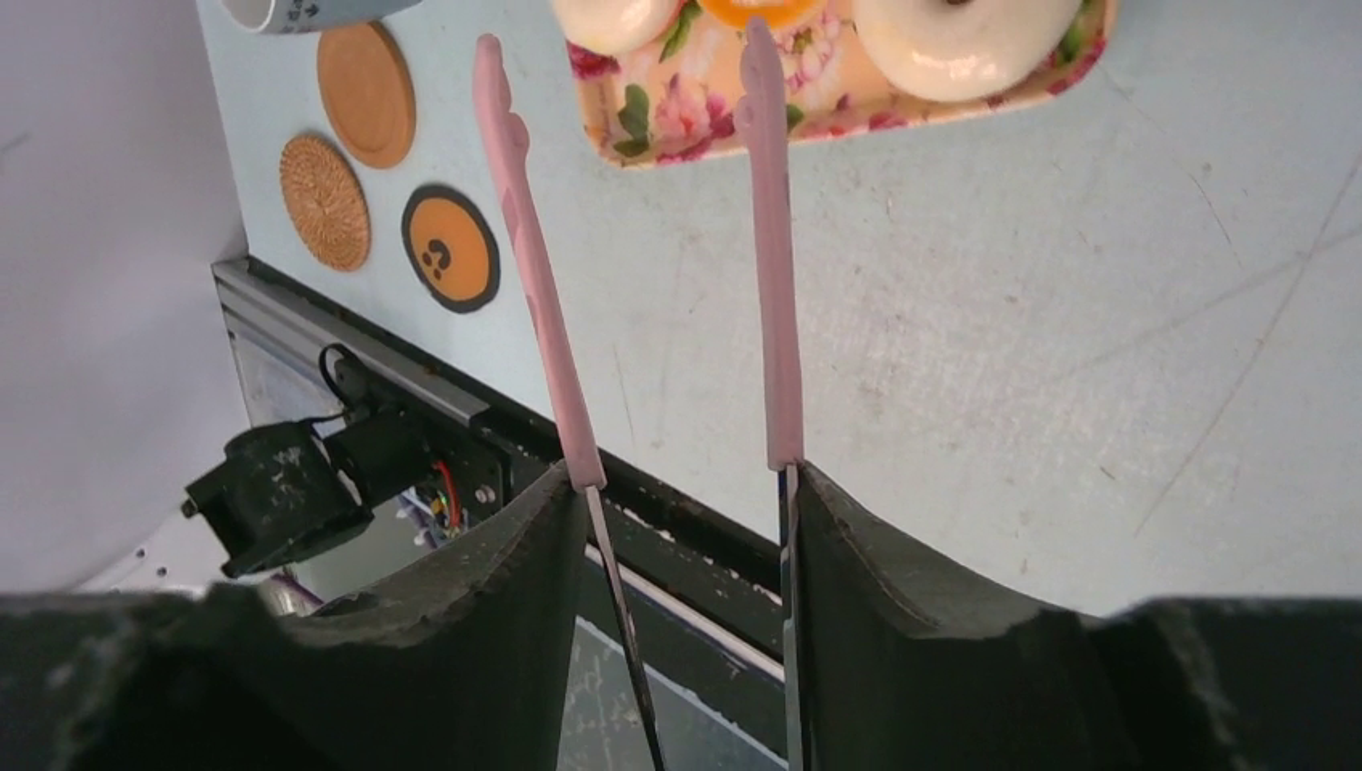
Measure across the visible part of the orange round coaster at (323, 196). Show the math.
Physical size ≈ 9.6 cm
Edges: (299, 137), (352, 270)
Size in pixels = sqrt((352 - 299)^2 + (270 - 137)^2) = 143 px
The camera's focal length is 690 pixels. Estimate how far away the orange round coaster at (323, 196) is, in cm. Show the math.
Depth = focal length * physical size / size in pixels = 690 * 9.6 / 143 = 46.3 cm
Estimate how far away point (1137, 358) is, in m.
0.241
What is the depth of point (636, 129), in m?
0.322
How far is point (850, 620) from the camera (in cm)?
8.5
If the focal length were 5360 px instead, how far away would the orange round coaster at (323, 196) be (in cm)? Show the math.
Depth = focal length * physical size / size in pixels = 5360 * 9.6 / 143 = 359.8 cm
